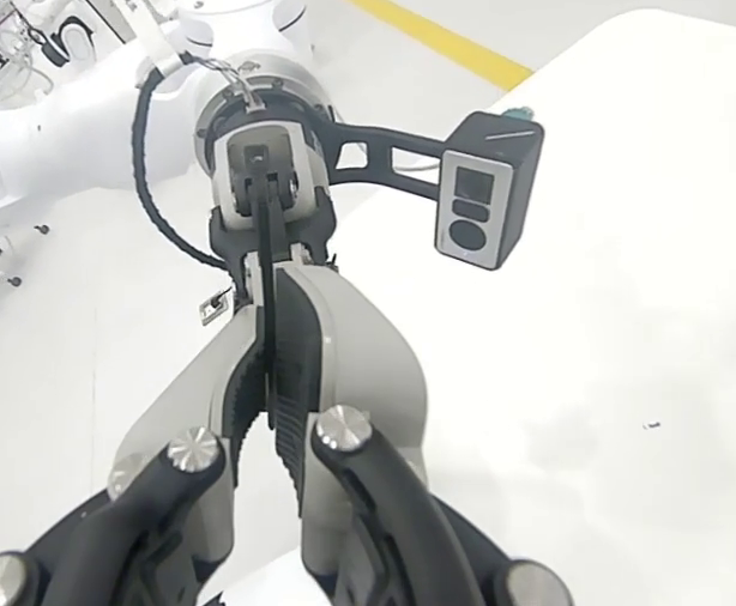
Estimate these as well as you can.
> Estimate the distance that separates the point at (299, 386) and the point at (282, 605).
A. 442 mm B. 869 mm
B
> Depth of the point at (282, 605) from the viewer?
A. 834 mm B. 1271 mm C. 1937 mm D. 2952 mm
A
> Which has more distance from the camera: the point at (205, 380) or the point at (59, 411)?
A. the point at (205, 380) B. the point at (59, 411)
B
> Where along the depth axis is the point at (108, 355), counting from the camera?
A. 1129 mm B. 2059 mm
B
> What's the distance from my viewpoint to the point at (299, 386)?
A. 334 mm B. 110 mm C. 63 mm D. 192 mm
B
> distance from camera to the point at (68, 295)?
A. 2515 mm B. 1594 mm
A
